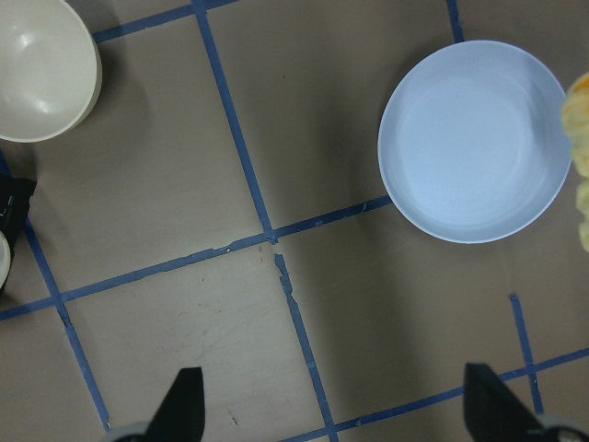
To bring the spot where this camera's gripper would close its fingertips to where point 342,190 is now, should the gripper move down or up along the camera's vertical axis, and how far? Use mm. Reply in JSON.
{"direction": "up", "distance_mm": 91}

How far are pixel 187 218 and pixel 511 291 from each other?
0.37 meters

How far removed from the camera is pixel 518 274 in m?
0.47

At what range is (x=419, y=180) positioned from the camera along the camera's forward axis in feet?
1.48

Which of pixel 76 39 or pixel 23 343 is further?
pixel 23 343

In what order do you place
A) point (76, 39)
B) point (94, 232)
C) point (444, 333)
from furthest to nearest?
1. point (444, 333)
2. point (94, 232)
3. point (76, 39)

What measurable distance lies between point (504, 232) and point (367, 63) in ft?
0.74

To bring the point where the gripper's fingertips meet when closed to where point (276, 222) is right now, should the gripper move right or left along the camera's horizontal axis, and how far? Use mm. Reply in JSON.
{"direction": "left", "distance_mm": 35}

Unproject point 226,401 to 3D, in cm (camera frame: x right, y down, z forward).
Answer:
(-8.2, 20.7, 48.6)

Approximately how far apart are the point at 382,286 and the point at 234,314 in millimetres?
167

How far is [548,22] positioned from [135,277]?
50.8 cm

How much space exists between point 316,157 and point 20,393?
422 millimetres

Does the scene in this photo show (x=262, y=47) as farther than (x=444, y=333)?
No

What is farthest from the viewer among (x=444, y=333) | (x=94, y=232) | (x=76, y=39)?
(x=444, y=333)

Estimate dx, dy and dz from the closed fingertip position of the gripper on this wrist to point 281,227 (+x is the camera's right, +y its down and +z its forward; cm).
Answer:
(-3.1, -5.0, 29.8)

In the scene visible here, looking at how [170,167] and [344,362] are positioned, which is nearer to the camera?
[170,167]

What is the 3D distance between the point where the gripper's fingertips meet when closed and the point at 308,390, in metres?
0.35

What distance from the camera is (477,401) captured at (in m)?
0.14

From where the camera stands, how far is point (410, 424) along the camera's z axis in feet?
1.64

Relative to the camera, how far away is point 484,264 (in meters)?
0.47

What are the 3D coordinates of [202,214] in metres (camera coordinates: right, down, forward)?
(-0.102, -0.007, 0.453)

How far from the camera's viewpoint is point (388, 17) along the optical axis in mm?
430

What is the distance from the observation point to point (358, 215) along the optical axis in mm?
459

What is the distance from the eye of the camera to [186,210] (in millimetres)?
452

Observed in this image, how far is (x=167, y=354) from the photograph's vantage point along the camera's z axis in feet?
1.56

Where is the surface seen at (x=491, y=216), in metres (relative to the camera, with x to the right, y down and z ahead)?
(0.207, -0.004, 0.455)

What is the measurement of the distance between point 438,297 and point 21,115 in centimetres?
47.2
